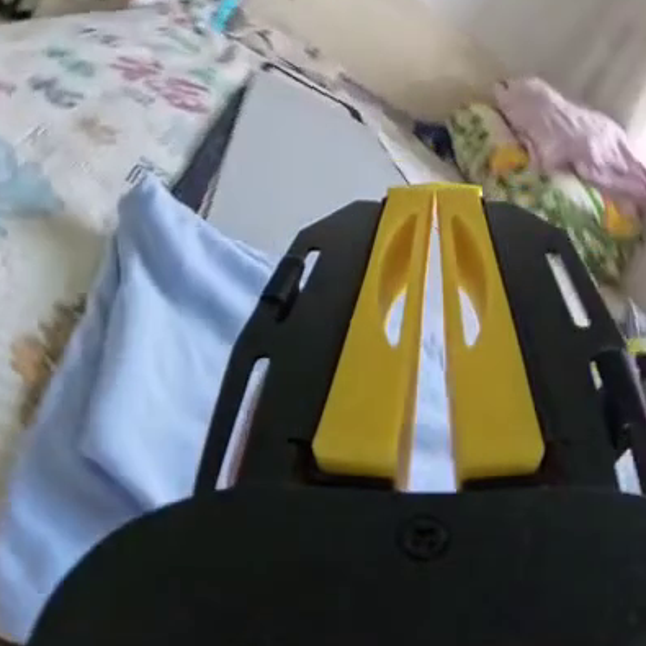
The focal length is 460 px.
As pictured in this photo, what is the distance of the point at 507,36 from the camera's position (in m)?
3.158

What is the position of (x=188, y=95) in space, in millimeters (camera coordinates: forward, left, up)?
(1241, 427, 636)

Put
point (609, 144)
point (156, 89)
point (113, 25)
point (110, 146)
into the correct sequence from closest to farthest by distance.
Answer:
1. point (110, 146)
2. point (156, 89)
3. point (113, 25)
4. point (609, 144)

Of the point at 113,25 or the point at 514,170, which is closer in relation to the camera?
the point at 113,25

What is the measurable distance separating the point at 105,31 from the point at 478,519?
67.85 inches

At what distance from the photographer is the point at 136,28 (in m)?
1.507

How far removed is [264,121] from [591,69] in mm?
3227

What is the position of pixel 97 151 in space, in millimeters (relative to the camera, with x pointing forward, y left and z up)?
(751, 418, 273)

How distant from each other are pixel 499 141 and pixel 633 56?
59.00 inches

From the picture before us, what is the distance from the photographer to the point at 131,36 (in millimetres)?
1386

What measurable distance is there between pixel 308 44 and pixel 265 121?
7.374 feet

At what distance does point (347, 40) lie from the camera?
3132 millimetres

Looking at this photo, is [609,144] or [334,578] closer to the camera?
[334,578]

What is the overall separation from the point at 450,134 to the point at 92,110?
289.8cm

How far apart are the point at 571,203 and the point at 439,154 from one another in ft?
4.162

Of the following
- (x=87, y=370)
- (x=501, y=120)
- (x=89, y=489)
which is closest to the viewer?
(x=89, y=489)

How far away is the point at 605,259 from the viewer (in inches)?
95.53

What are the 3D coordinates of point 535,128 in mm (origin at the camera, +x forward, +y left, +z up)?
(2453, -1313, 1173)

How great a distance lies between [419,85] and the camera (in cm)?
338.0

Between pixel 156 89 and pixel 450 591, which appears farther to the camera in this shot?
pixel 156 89

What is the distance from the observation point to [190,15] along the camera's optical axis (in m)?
2.188

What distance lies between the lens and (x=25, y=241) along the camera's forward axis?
51.6 centimetres

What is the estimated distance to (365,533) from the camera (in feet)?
0.193
